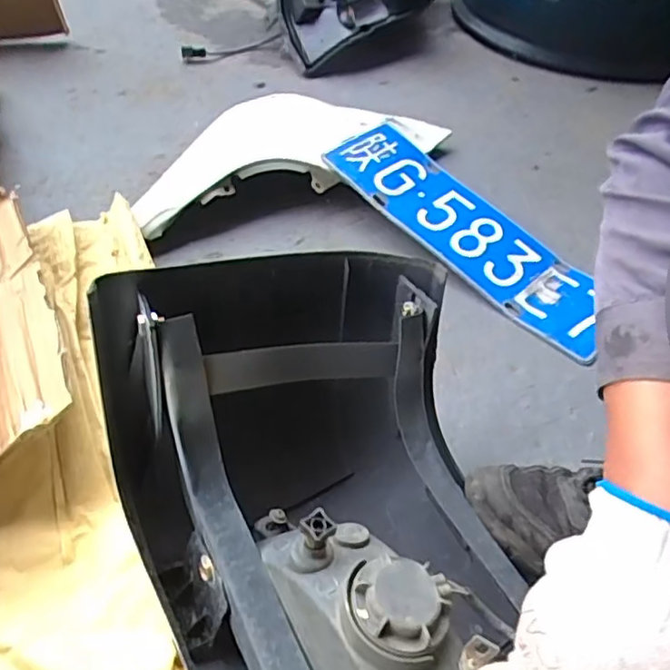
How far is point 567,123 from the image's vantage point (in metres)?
1.056

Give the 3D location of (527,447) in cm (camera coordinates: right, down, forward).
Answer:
(19.2, 11.2, 61.3)

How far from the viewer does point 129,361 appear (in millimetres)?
440

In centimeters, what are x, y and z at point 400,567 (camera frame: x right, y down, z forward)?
(3.9, 13.9, 36.7)

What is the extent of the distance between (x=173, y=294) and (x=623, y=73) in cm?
110.8

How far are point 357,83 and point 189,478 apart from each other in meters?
0.929

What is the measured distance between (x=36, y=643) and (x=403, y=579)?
0.282 meters

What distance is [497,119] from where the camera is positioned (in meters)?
1.075

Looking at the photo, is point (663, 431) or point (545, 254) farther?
point (545, 254)

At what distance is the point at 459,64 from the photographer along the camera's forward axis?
4.001 feet

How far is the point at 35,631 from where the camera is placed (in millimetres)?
452

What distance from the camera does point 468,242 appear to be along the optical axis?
79.0cm

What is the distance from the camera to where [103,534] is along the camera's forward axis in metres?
0.511

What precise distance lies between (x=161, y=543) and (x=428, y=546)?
0.722 ft

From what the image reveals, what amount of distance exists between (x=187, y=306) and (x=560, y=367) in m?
0.429

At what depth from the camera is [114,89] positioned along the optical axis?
1.052m

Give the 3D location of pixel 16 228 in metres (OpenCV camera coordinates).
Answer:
(-0.345, -0.116, 0.665)

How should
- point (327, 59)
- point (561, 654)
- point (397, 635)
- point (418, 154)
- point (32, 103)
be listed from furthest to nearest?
point (327, 59), point (32, 103), point (418, 154), point (397, 635), point (561, 654)

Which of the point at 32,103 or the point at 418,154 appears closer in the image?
the point at 418,154

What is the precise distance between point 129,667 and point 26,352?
0.271 metres

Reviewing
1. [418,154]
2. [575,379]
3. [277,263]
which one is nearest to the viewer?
[277,263]

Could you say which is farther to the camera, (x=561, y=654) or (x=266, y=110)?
(x=266, y=110)

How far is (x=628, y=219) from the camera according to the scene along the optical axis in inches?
13.22
